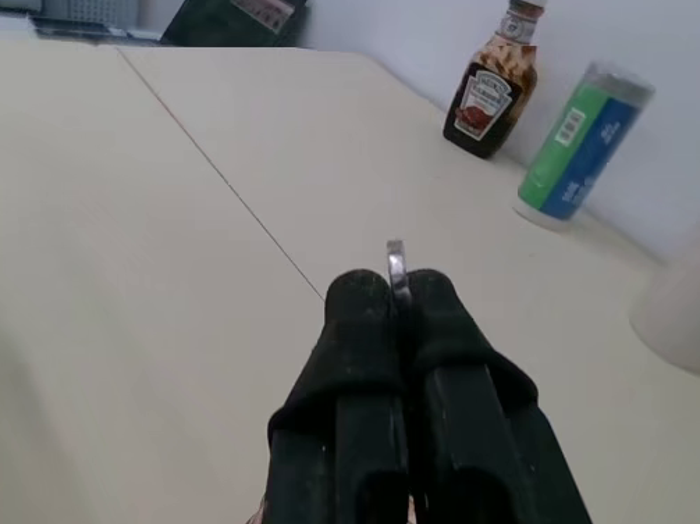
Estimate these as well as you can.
please estimate depth for point (363, 46)
(1) 50.4 cm
(2) 82.9 cm
2
Which is the far one, point (244, 164) or point (412, 113)?
(1) point (244, 164)
(2) point (412, 113)
2
If you measured straight from point (497, 207) to point (412, 113) with a ruler, what would you get?
(1) 5.4 cm
(2) 22.3 cm
(3) 2.6 cm
(4) 10.9 cm
2
Which is farther out, point (497, 207) or point (203, 11)?
(1) point (203, 11)
(2) point (497, 207)
1
I'm wondering how far point (244, 164) is from point (308, 178).
(1) 10.7 cm
(2) 5.5 cm
2
